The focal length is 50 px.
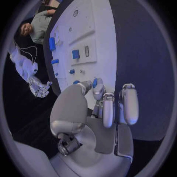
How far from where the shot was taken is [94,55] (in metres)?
0.116

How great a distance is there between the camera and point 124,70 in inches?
3.73

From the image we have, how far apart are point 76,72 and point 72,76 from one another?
0.111 ft

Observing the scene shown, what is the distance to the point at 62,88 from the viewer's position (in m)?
0.313

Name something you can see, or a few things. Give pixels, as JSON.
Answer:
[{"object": "small blue peg", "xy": [95, 82]}]

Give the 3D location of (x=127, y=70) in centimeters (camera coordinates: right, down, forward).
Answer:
(8.9, -3.2, 9.1)

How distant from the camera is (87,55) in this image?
126 millimetres

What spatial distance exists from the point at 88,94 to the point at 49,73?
0.520 m

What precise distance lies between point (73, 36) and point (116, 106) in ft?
0.739

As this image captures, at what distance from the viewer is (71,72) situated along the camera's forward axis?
0.593 feet

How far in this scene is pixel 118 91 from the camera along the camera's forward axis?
4.71 inches

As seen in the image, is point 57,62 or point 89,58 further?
point 57,62

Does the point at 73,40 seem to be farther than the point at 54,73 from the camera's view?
No

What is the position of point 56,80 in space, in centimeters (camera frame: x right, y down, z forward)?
(-26.4, -5.4, 35.0)

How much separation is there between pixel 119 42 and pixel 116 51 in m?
0.019

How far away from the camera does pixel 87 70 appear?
6.00 inches

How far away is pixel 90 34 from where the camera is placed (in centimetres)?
10.4

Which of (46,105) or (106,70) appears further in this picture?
(46,105)
